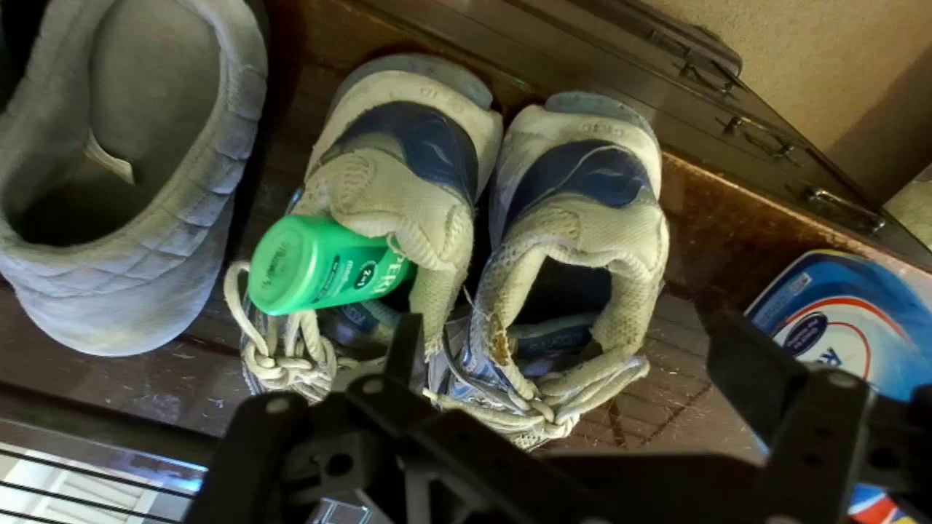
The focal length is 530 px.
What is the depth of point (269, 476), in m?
0.088
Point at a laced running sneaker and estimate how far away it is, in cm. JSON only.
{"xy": [545, 361], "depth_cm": 28.9}
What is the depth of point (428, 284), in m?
0.245
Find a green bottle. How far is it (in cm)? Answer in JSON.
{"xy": [322, 268], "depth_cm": 19.3}
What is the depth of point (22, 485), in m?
0.487
